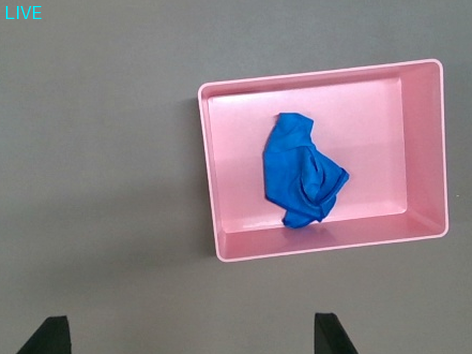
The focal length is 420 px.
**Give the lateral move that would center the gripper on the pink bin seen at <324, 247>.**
Right 6.3 inches.

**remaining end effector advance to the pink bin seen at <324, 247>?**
15.6 inches.

